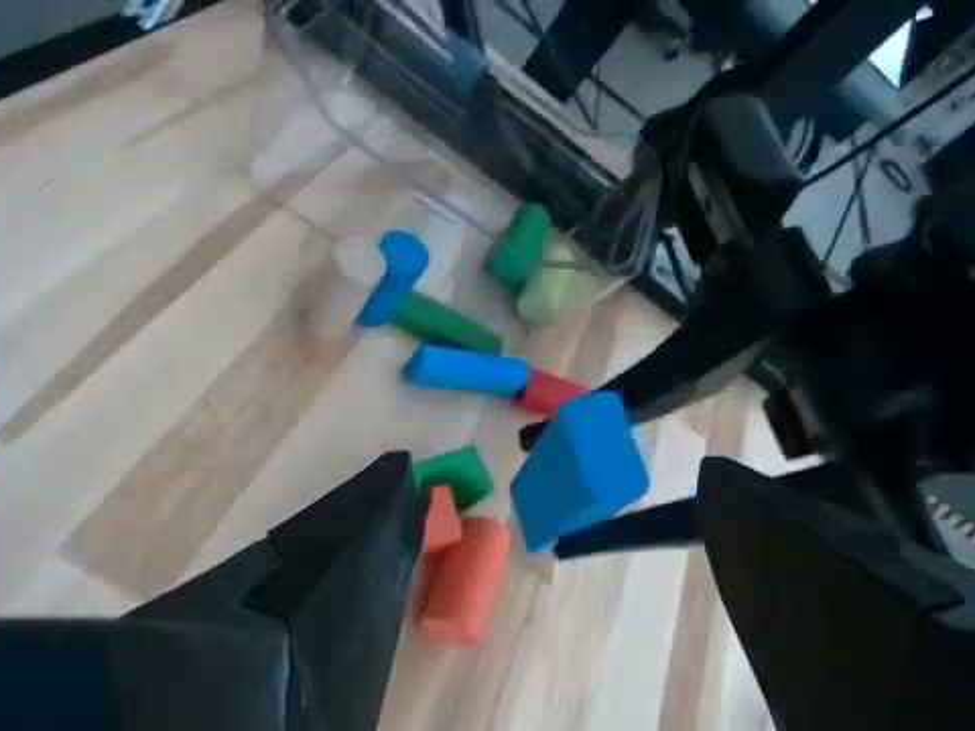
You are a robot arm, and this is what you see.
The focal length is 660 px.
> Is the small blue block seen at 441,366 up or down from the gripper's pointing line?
Down
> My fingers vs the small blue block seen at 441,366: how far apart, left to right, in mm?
Left by 48 millimeters
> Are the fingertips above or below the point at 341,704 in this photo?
Above
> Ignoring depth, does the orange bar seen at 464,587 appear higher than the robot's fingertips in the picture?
No
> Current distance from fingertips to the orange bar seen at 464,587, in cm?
23.5 centimeters
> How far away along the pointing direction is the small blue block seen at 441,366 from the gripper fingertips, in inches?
10.8 inches
